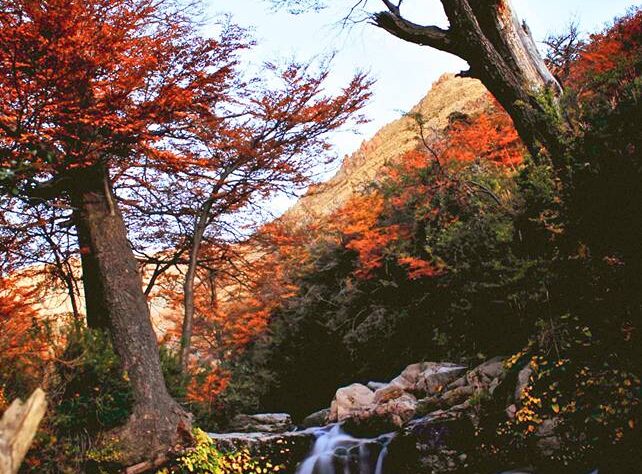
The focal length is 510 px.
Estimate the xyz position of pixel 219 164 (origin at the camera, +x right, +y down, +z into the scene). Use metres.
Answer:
(-1.90, -1.36, 9.55)

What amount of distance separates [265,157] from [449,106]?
121ft

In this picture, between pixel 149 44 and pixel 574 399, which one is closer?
pixel 574 399

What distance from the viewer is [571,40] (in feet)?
58.9

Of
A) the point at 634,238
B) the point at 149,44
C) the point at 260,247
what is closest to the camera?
the point at 634,238

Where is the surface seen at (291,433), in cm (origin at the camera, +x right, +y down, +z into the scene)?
(-51, 342, 888)

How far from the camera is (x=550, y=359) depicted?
5031mm

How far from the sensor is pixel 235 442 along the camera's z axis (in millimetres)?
7934

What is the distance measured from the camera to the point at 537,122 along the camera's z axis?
18.3 feet

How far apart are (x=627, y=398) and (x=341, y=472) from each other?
543 cm

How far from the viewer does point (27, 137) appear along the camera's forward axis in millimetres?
5887

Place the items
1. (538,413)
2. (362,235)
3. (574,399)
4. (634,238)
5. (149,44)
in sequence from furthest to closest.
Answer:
(362,235) > (149,44) > (538,413) > (574,399) > (634,238)

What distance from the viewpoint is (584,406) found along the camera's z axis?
165 inches

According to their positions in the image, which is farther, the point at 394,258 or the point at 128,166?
the point at 394,258

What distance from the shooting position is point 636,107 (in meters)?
3.43

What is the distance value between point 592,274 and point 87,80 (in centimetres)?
598

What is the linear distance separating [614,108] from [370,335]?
1048cm

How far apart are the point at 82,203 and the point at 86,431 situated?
338cm

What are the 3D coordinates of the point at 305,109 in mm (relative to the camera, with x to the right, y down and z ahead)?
(-285, -2342, 9367)

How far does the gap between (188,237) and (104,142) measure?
3321mm

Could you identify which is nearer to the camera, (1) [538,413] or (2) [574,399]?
(2) [574,399]

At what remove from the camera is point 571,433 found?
495cm

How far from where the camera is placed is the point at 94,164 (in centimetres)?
750
